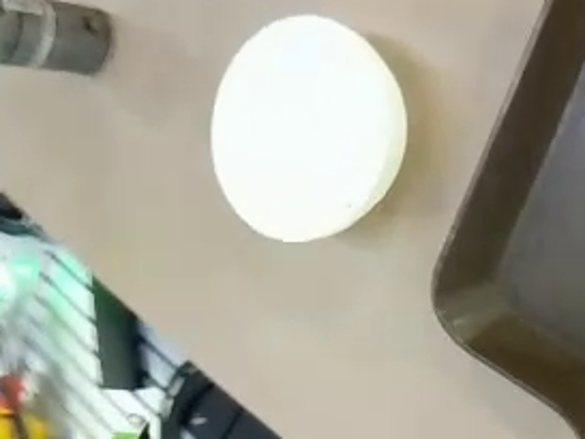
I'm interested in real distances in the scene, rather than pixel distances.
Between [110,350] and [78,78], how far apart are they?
1.014ft

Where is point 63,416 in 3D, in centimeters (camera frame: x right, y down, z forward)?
(-27.1, 22.9, 86.9)

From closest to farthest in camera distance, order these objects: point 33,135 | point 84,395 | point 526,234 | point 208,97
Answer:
point 526,234
point 208,97
point 33,135
point 84,395

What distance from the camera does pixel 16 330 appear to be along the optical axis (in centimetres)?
90.9

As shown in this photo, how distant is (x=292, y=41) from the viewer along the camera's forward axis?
1.271ft

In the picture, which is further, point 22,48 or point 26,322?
point 26,322

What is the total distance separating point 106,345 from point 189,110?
0.362m

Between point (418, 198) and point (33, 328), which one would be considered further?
point (33, 328)

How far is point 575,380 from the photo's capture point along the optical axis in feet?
1.104

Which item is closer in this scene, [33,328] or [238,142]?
[238,142]

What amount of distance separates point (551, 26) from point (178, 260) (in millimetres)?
294

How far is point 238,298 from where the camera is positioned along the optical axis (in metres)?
0.482

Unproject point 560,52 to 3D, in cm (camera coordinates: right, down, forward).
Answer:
(11.9, -7.6, 33.0)

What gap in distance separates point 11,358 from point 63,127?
0.422 metres

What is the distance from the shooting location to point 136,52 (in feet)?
1.792

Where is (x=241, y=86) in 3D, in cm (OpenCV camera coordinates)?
(-2.8, -7.0, 40.9)

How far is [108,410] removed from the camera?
0.812 metres

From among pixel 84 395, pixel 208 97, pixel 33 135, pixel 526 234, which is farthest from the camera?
pixel 84 395

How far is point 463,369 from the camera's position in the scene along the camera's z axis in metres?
0.383

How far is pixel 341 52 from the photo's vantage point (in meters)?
0.372

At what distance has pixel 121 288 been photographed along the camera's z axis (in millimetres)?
560

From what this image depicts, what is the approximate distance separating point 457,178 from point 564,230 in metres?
0.063

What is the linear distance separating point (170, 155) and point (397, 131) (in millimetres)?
204
